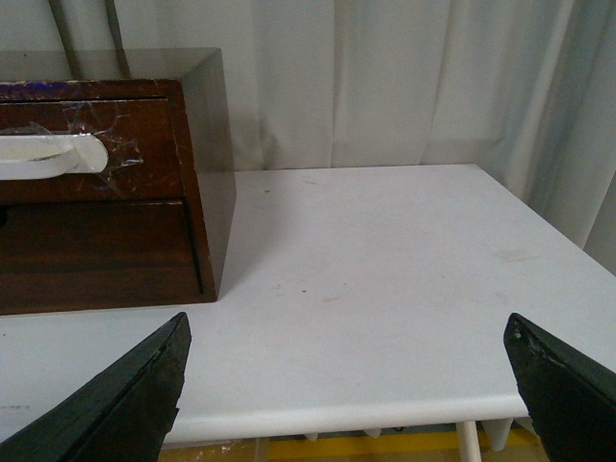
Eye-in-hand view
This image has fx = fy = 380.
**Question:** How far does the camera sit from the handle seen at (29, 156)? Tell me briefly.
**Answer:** Close to 28.9 cm.

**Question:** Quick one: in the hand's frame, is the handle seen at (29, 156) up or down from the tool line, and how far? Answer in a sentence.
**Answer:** Go 2.3 cm down.

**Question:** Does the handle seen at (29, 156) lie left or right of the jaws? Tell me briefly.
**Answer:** Left for the handle seen at (29, 156).

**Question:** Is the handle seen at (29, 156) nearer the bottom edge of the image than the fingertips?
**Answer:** No.

